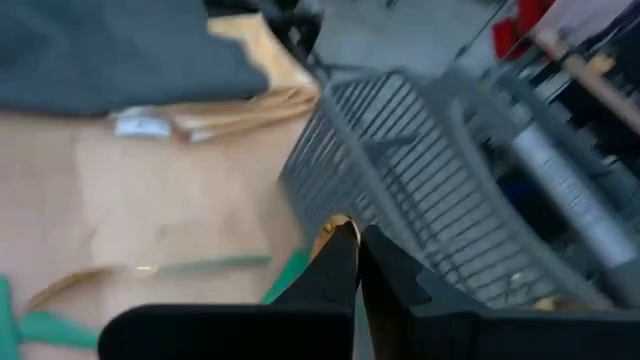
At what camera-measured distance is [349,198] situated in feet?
0.900

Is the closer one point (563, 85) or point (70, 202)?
point (70, 202)

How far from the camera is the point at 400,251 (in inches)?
3.32

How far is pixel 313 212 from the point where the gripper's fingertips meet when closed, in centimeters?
21.7

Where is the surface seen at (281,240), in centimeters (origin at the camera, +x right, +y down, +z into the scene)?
(-4.0, 6.0, 33.1)

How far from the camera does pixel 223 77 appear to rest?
0.352 metres

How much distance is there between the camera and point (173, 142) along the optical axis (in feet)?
1.131

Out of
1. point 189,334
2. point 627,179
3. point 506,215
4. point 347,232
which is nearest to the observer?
point 189,334

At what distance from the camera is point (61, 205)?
0.857ft

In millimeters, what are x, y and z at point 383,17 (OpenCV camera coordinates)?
(596, -1565, 3059)

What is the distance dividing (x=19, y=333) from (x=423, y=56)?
3.190 meters

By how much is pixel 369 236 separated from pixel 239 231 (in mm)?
244

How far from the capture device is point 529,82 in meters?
2.287

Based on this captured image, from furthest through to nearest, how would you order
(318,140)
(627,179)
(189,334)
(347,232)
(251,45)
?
(627,179) → (251,45) → (318,140) → (347,232) → (189,334)

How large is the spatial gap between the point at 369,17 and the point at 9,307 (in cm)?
319.2

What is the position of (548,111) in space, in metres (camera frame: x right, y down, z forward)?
(1.454, -0.450, 2.044)

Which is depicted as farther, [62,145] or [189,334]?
[62,145]

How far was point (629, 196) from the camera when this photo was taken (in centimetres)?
178.1

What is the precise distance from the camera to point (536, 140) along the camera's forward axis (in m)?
0.230

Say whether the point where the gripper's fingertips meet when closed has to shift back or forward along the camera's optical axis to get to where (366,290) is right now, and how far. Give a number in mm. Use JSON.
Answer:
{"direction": "back", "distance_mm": 24}

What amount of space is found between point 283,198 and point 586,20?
119.45 inches

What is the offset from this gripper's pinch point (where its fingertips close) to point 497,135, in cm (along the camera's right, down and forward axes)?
(12.5, -5.4, 13.8)

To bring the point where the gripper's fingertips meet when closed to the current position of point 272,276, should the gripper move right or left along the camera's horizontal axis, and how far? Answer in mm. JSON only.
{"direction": "left", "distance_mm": 56}

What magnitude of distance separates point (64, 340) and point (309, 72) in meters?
0.430

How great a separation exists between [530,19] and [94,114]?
358.6 centimetres

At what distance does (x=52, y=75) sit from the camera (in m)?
0.293

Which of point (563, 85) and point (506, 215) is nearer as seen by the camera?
point (506, 215)
